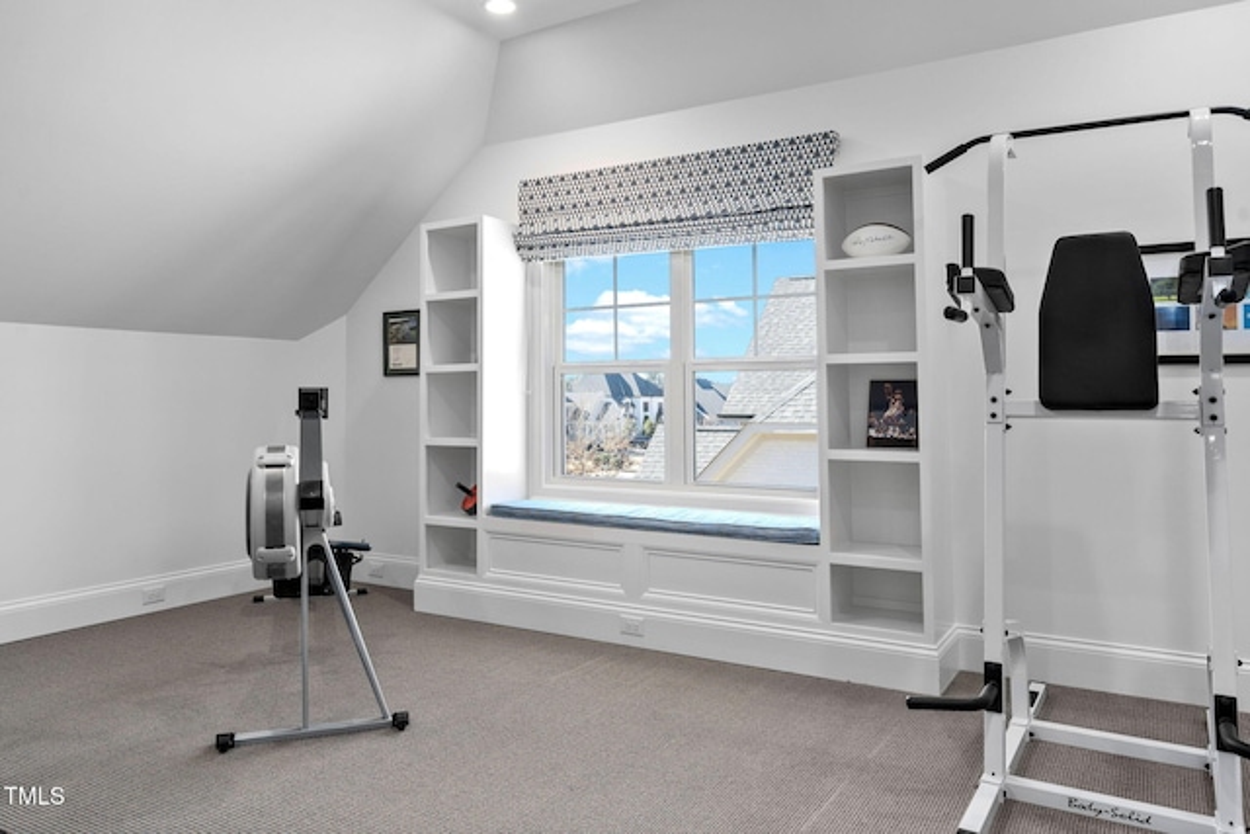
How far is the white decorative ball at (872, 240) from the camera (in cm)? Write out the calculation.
Endpoints: (841, 244), (912, 238)
True span ≈ 30.2 cm
Span in pixels = √((912 − 841)² + (244 − 238)²) = 71 px
Focal length ≈ 850 px
Distance = focal length × true span ÷ span in pixels = 850 × 30.2 ÷ 71 = 361.5 cm
